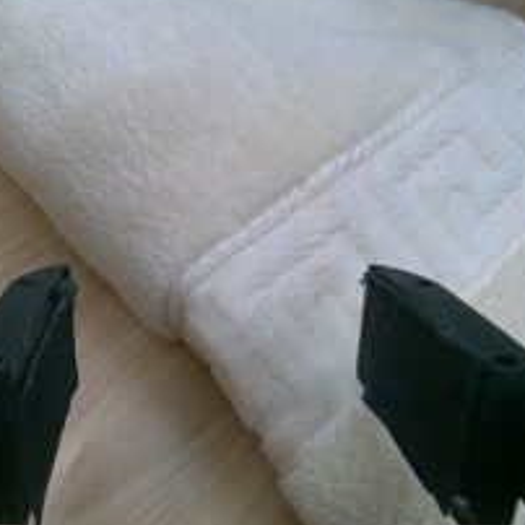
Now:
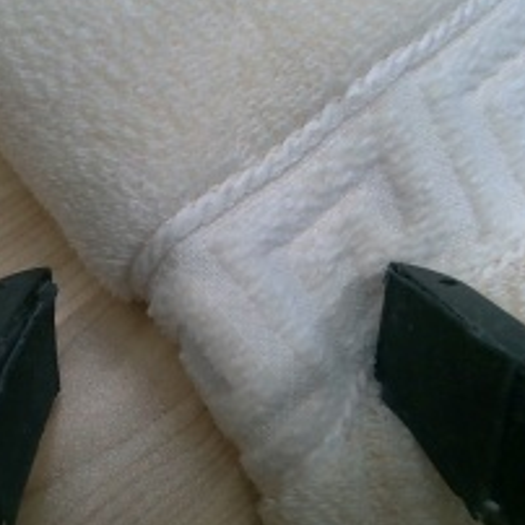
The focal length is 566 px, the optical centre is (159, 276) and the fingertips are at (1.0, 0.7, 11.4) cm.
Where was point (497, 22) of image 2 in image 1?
[415, 134]
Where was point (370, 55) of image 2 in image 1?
[318, 159]
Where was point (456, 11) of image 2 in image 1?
[379, 130]
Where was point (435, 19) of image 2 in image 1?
[364, 135]
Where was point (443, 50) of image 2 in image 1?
[374, 154]
